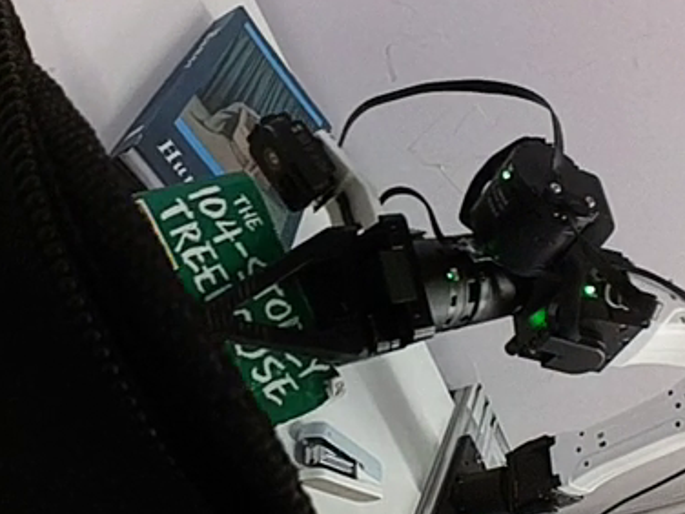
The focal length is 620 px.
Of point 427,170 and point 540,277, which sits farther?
point 427,170

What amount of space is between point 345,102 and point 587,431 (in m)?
0.487

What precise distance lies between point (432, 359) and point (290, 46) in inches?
17.86

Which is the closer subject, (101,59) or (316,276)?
(316,276)

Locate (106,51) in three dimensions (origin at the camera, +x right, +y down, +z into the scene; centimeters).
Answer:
(-19.6, -17.0, 47.1)

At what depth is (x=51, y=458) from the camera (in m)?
0.077

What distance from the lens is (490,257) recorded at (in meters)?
0.339

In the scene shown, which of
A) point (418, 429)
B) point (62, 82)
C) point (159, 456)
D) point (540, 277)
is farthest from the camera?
point (418, 429)

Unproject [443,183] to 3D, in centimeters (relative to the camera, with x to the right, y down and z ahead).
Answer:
(12.7, -9.3, 76.9)

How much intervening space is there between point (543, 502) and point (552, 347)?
339 millimetres

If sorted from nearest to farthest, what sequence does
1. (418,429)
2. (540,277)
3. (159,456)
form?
1. (159,456)
2. (540,277)
3. (418,429)

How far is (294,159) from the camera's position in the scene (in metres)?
0.336

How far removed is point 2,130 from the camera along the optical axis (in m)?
0.077

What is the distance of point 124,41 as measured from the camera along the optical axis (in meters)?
0.495

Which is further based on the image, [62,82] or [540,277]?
[62,82]

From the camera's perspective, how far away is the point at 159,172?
43.0 centimetres

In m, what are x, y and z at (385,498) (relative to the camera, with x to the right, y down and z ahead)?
(0.043, 0.245, 0.598)

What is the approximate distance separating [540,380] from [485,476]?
19.0 centimetres

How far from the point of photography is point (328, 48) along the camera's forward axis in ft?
2.483

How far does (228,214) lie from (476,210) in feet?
0.447

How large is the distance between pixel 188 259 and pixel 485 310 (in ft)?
0.566

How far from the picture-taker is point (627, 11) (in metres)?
0.620

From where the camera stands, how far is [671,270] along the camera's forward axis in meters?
0.700
